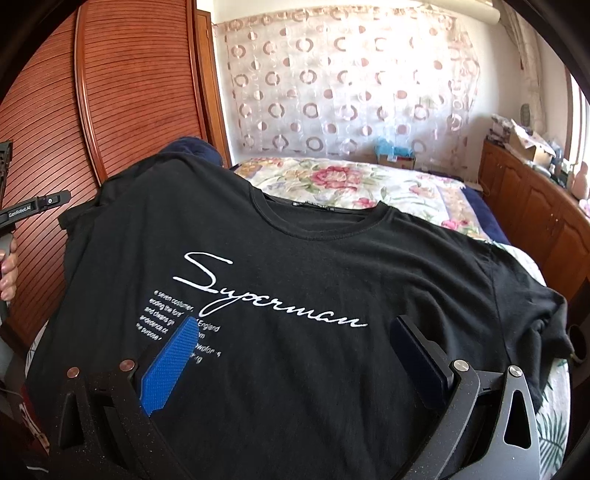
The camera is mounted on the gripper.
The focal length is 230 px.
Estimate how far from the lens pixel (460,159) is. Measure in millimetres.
1388

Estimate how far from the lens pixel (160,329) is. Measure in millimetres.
187

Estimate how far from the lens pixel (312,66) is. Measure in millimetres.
1349

